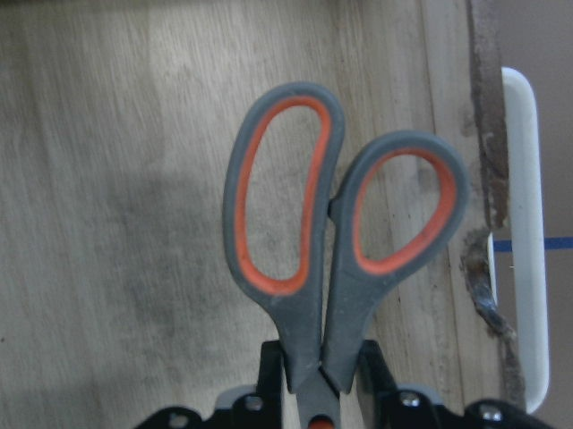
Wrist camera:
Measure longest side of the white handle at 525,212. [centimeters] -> 15.8 cm
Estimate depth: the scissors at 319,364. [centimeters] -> 14.3 cm
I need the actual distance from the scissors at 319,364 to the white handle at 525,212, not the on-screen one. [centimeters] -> 11.8 cm
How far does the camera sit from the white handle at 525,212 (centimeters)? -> 18.6 cm
